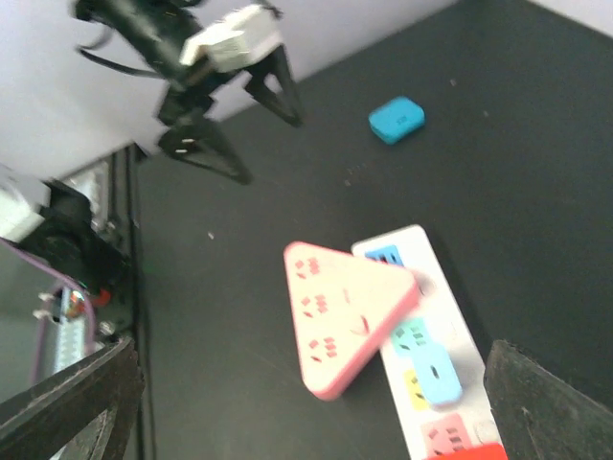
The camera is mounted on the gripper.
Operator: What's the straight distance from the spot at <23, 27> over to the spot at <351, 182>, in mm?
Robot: Approximately 544 millimeters.
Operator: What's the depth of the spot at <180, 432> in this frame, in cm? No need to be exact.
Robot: I'd estimate 38 centimeters.
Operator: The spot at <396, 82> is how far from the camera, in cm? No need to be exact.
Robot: Around 58 centimeters.
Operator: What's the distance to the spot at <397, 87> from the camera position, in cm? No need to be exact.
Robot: 58 centimeters.
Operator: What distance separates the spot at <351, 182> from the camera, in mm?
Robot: It's 496 millimeters away.
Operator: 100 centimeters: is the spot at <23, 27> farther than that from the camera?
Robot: Nope
